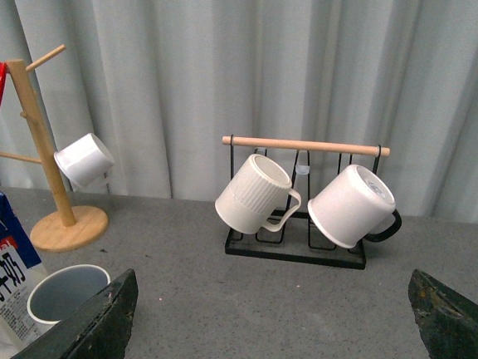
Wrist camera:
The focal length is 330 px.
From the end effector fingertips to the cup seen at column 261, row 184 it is thirty-six centimetres.
